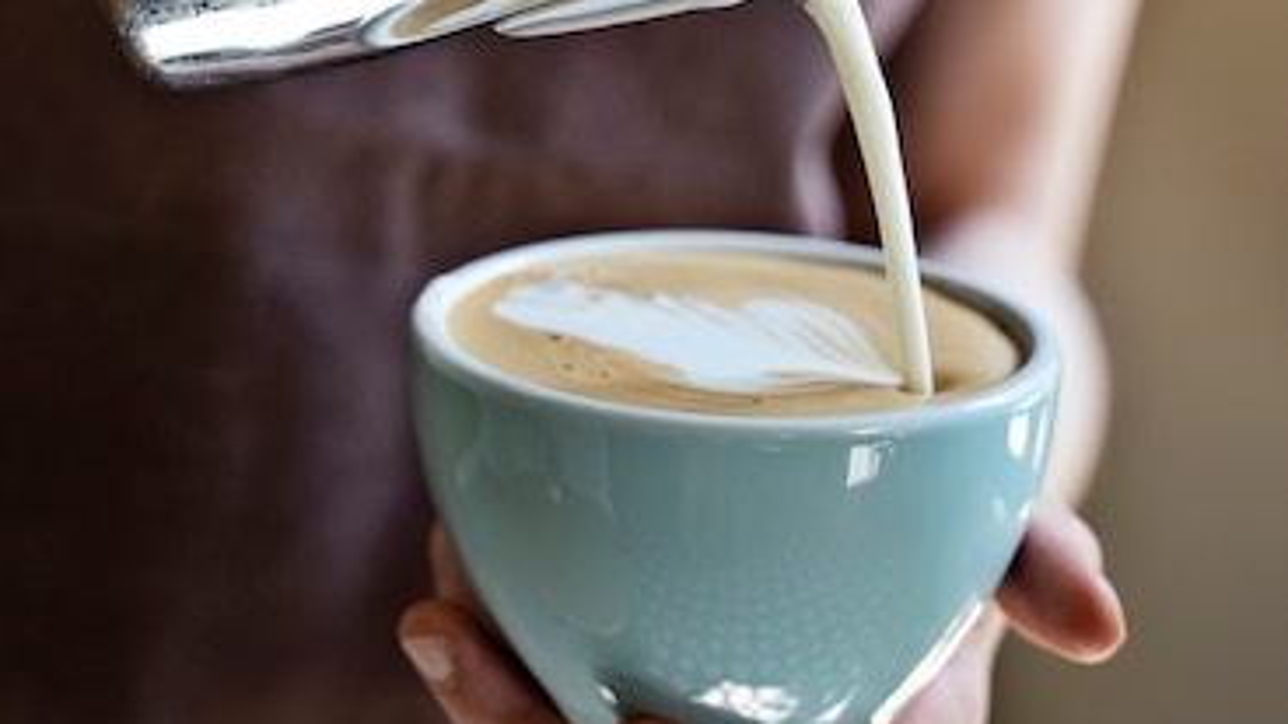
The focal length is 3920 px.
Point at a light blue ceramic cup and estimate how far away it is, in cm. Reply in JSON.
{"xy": [729, 526], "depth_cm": 60.1}
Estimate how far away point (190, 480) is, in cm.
75.1
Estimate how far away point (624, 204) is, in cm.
78.0
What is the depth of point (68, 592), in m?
0.753
